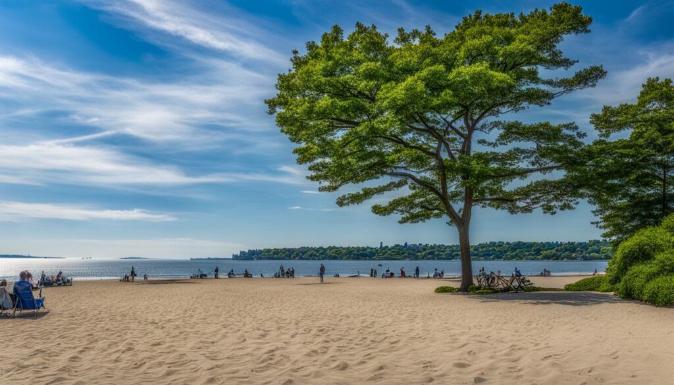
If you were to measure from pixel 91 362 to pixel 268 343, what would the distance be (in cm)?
343

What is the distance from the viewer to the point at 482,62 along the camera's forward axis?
22.6 metres

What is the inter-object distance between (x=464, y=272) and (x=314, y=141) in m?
11.6

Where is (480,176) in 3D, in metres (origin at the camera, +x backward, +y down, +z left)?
(-22.94, -0.86, -7.50)

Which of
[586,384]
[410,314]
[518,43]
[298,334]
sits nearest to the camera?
[586,384]

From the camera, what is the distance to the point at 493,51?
23266 mm

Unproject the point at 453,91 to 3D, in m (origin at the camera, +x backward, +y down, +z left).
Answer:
(-22.12, -5.12, -5.90)

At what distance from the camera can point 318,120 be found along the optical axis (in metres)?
23.8

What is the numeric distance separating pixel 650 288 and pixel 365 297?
12.2m

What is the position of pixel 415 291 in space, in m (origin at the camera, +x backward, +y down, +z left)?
(-26.16, 5.94, -4.70)

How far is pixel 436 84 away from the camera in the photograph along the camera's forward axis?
22016 millimetres

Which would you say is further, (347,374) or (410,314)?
(410,314)

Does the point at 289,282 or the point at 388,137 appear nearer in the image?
the point at 388,137

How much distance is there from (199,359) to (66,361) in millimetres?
2387

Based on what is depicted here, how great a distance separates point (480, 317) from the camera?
13953 millimetres

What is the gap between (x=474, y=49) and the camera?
917 inches

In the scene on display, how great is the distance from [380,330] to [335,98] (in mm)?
14671

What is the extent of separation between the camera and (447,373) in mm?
7172

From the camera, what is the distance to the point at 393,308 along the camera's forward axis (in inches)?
664

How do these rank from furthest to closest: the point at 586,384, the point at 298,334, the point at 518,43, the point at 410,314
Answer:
the point at 518,43
the point at 410,314
the point at 298,334
the point at 586,384

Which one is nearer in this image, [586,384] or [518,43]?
[586,384]

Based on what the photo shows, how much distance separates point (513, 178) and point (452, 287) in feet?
24.5

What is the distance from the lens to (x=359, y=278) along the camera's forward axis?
47.8 m
